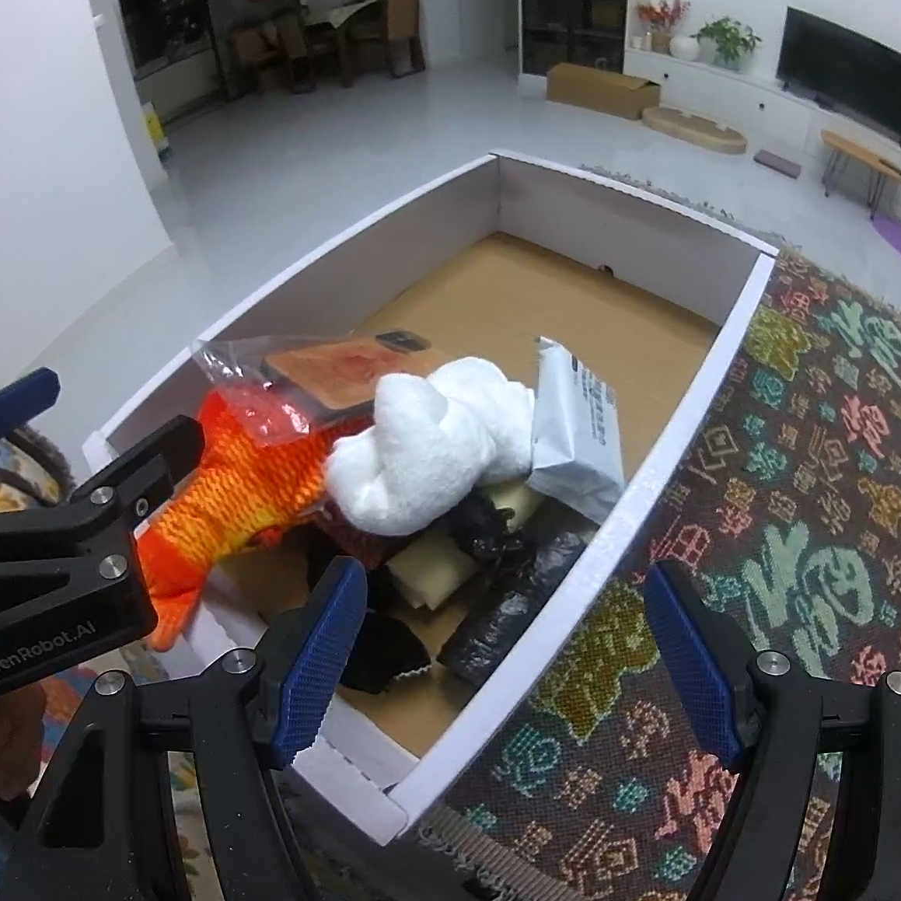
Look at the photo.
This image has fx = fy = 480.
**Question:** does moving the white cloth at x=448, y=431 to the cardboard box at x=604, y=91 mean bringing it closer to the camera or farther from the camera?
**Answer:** farther

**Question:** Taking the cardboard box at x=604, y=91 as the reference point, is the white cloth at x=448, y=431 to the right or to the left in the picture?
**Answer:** left

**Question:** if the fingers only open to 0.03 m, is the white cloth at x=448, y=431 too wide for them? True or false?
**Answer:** true

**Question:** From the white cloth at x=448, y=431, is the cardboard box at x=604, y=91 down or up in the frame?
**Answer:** up

